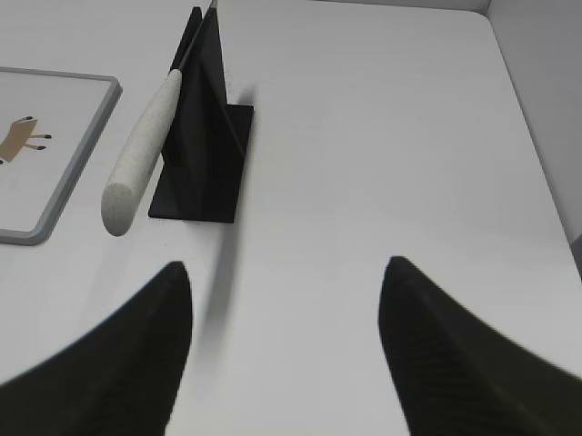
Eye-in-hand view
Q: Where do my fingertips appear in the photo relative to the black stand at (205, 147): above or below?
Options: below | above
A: below
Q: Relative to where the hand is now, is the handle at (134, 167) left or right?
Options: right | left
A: left
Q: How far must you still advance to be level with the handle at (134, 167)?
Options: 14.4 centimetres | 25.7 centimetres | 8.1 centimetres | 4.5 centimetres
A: 14.4 centimetres
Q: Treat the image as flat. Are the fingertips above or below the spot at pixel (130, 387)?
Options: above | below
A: above
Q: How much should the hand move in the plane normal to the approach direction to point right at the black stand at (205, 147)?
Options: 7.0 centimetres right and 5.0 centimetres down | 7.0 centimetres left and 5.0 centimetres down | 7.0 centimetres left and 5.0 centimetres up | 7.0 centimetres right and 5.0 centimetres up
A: 7.0 centimetres left and 5.0 centimetres down
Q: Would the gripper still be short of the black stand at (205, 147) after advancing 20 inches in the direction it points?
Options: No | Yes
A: No
